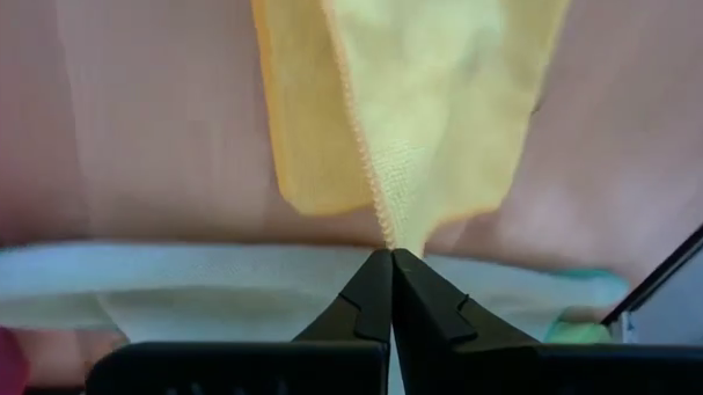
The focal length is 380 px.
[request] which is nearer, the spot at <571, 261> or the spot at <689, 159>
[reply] spot at <689, 159>
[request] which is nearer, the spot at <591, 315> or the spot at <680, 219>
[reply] spot at <680, 219>
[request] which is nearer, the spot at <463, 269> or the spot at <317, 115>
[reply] spot at <317, 115>
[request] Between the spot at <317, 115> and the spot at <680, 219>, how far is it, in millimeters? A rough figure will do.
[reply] 325
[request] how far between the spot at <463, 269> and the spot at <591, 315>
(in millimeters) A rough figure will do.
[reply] 202
